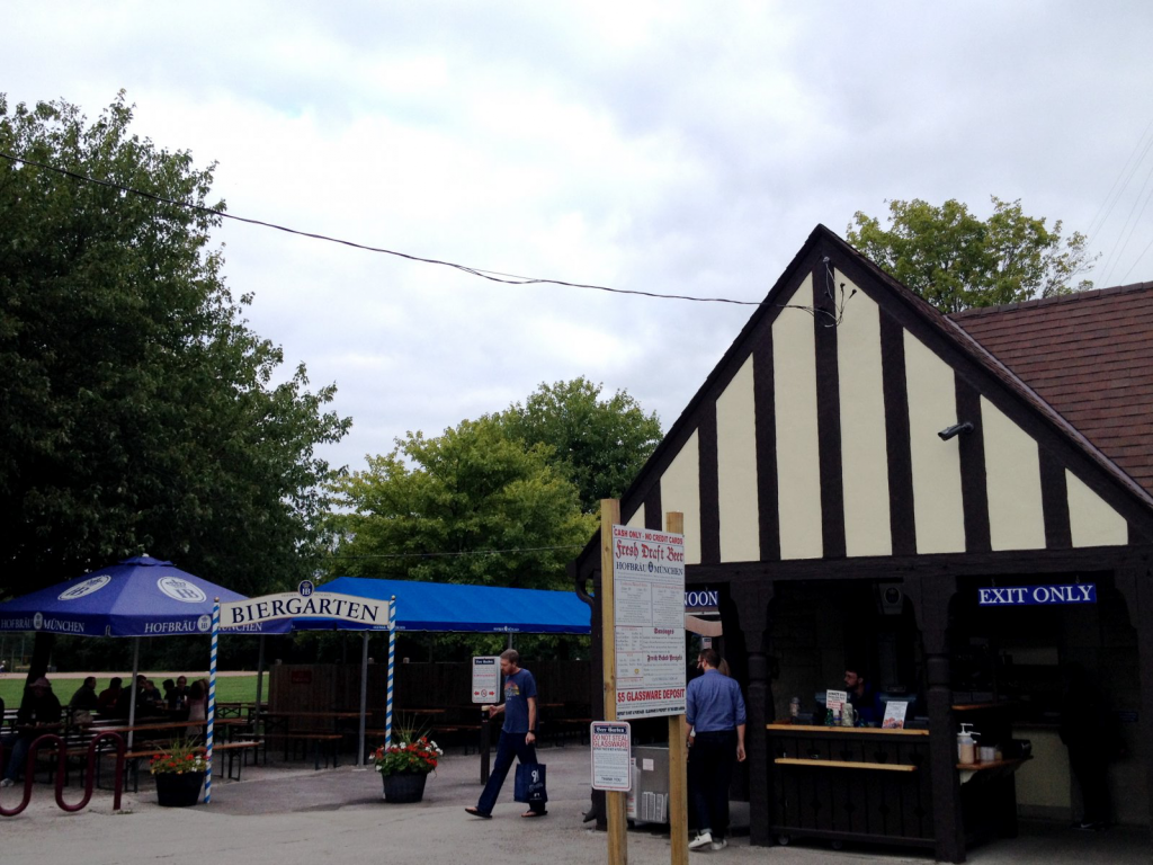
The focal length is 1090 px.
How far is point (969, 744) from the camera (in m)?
9.812
